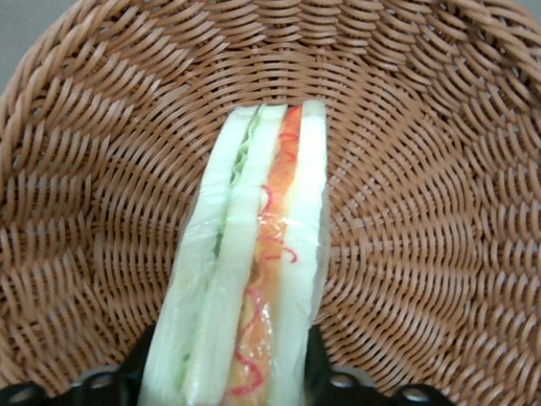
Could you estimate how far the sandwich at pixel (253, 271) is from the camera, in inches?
5.3 inches
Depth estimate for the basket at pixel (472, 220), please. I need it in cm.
22.4 centimetres
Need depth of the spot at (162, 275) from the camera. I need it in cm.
22.2 centimetres
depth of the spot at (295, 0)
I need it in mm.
191 millimetres
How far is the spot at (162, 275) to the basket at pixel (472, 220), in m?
0.174 metres
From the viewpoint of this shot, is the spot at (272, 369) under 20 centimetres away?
Yes
